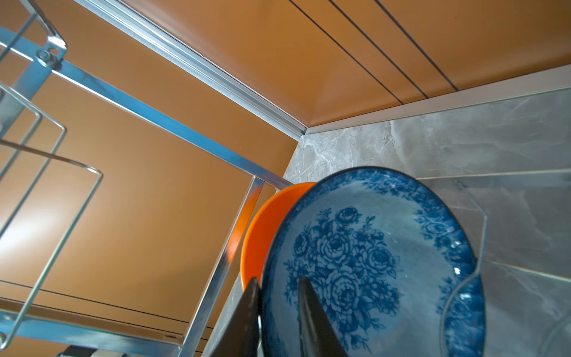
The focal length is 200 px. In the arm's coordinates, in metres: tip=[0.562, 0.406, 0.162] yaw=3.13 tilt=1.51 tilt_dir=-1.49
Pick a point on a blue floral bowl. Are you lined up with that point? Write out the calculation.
Blue floral bowl: pixel (369, 234)
Where the gripper would land if lowered straight down: (280, 288)
Error right in the image: about 0.026 m
Error up in the image: about 0.038 m
Image right, in the arm's axes = (cos(yaw), sin(yaw)) = (cos(3.13), sin(3.13)) = (-1.000, 0.012)
Image up, in the arm's axes = (-sin(yaw), cos(yaw)) = (-0.012, -1.000)
Move = error right * image right + error up * image up = 0.026 * (-1.000, 0.012) + 0.038 * (-0.012, -1.000) = (-0.026, -0.038) m
Goal = tip + move = (0.562, 0.406) + (-0.026, -0.038) = (0.536, 0.368) m
Distance to move = sqrt((-0.026)^2 + (-0.038)^2) = 0.046 m
Lined up (within 0.02 m)? 0.046 >= 0.02, so no
